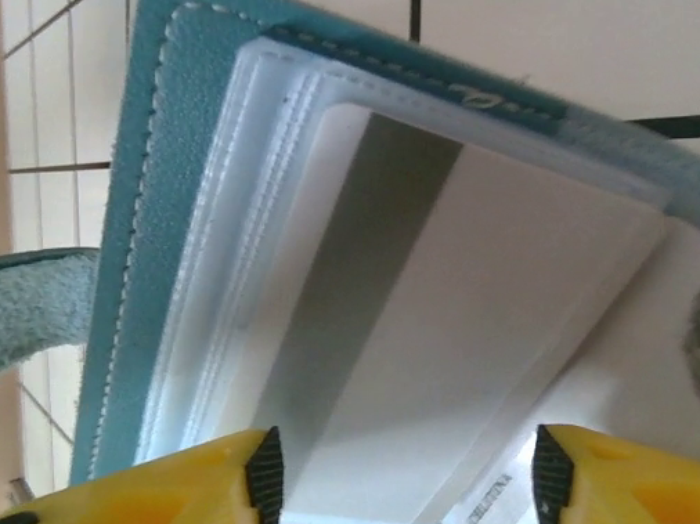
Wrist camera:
Question: What three-part shift, in the hand's frame, reaches the holder at column 132, row 192, in inches? Just the number. Count right and up and forward as positive.
Answer: [-1.5, 1.9, 0.0]

